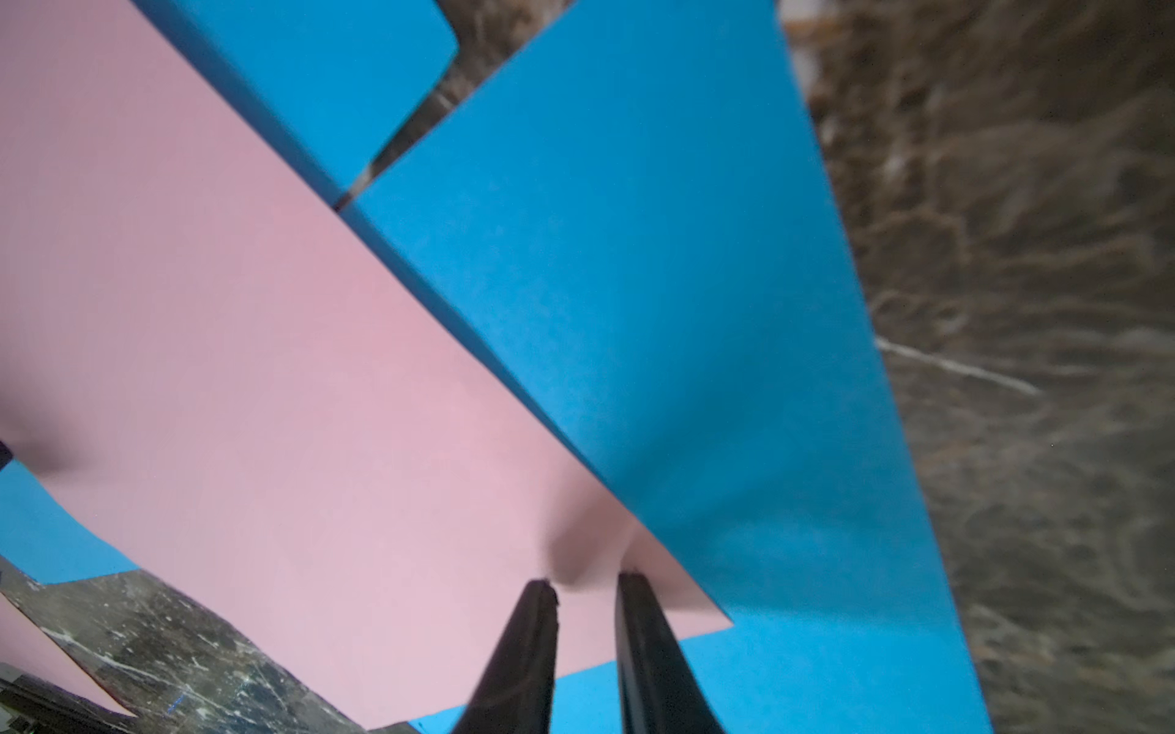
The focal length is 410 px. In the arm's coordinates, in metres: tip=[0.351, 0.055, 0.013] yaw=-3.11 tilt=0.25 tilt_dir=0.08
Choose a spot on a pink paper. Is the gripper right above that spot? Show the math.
Pink paper: pixel (312, 465)
Spot straight below the gripper: (588, 590)
Gap right in the image ≈ -0.067 m
Gap up in the image ≈ 0.023 m
Image right, in the arm's axes = (cos(yaw), sin(yaw)) = (cos(-3.11), sin(-3.11)) = (-1.000, -0.032)
Image up, in the arm's axes = (-sin(yaw), cos(yaw)) = (0.032, -1.000)
Move = gap right · image right + gap up · image up = -0.067 · (-1.000, -0.032) + 0.023 · (0.032, -1.000) = (0.068, -0.021) m
New position = tip + move = (0.351, 0.055) + (0.068, -0.021) = (0.419, 0.034) m
Length of the move = √(0.068² + (-0.021)²) = 0.071 m
Lined up (within 0.02 m)? 0.071 ≥ 0.02, so no
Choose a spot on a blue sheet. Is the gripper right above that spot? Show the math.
Blue sheet: pixel (609, 225)
Spot straight below the gripper: (588, 590)
Gap right in the image ≈ 0.002 m
Gap up in the image ≈ 0.078 m
Image right, in the arm's axes = (cos(yaw), sin(yaw)) = (cos(-3.11), sin(-3.11)) = (-1.000, -0.032)
Image up, in the arm's axes = (-sin(yaw), cos(yaw)) = (0.032, -1.000)
Move = gap right · image right + gap up · image up = 0.002 · (-1.000, -0.032) + 0.078 · (0.032, -1.000) = (0.000, -0.078) m
New position = tip + move = (0.351, 0.055) + (0.000, -0.078) = (0.351, -0.023) m
Length of the move = √(0.000² + (-0.078)²) = 0.078 m
Lined up (within 0.02 m)? 0.078 ≥ 0.02, so no
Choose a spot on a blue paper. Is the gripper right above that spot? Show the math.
Blue paper: pixel (324, 70)
Spot straight below the gripper: (588, 590)
Gap right in the image ≈ -0.040 m
Gap up in the image ≈ 0.097 m
Image right, in the arm's axes = (cos(yaw), sin(yaw)) = (cos(-3.11), sin(-3.11)) = (-1.000, -0.032)
Image up, in the arm's axes = (-sin(yaw), cos(yaw)) = (0.032, -1.000)
Move = gap right · image right + gap up · image up = -0.040 · (-1.000, -0.032) + 0.097 · (0.032, -1.000) = (0.043, -0.096) m
New position = tip + move = (0.351, 0.055) + (0.043, -0.096) = (0.394, -0.041) m
Length of the move = √(0.043² + (-0.096)²) = 0.105 m
Lined up (within 0.02 m)? 0.105 ≥ 0.02, so no
